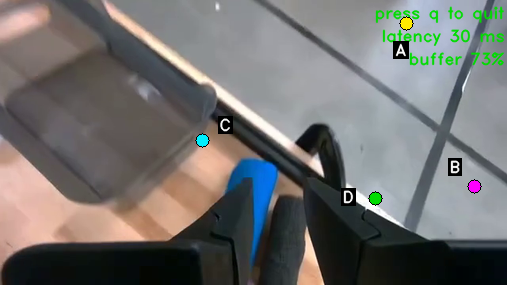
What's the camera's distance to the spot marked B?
58.0 inches

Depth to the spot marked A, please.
78.4 inches

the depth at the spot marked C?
11.6 inches

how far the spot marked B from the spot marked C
70.2 inches

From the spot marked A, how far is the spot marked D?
59.4 inches

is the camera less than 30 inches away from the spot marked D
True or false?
false

